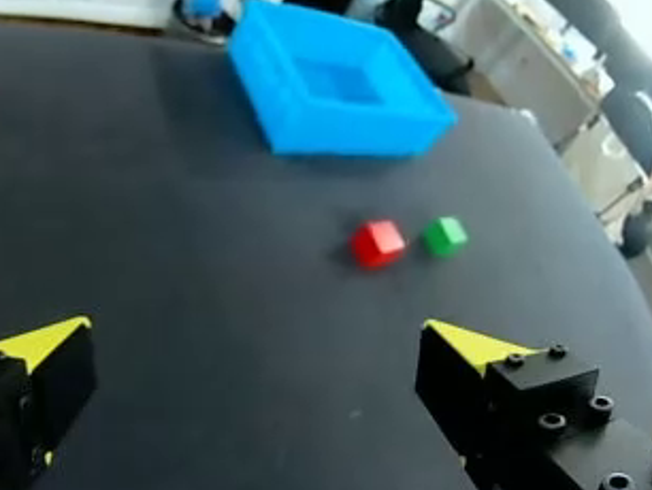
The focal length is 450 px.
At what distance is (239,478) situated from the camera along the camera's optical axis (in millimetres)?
244

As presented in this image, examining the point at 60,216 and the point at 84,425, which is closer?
the point at 84,425

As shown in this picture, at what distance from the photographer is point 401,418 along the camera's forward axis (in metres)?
0.329

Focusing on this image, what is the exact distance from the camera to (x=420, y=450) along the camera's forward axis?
0.322m

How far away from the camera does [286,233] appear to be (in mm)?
367

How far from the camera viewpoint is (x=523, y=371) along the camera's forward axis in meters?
0.073

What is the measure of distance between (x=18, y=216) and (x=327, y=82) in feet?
1.306

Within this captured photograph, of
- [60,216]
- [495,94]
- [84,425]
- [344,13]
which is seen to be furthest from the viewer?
[495,94]

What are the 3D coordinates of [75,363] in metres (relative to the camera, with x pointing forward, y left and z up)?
(0.094, 0.058, -0.031)

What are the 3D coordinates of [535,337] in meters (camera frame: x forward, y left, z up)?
(0.480, -0.246, -0.116)

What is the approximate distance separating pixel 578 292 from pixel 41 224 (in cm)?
67.3

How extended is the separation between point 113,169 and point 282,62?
0.177 metres

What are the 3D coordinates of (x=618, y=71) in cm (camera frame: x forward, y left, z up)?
(231.7, -195.9, 98.7)

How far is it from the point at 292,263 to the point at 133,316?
135 millimetres

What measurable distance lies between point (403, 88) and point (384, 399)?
0.385 m

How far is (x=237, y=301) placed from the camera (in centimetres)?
30.8

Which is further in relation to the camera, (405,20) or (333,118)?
(405,20)

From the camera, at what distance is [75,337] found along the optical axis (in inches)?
3.76

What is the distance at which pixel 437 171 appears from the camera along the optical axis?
0.558m

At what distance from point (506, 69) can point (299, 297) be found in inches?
123.79

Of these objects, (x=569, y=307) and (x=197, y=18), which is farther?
(x=197, y=18)

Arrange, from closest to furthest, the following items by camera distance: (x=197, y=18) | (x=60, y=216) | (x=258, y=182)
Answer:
(x=60, y=216)
(x=258, y=182)
(x=197, y=18)

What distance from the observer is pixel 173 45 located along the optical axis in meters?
0.421
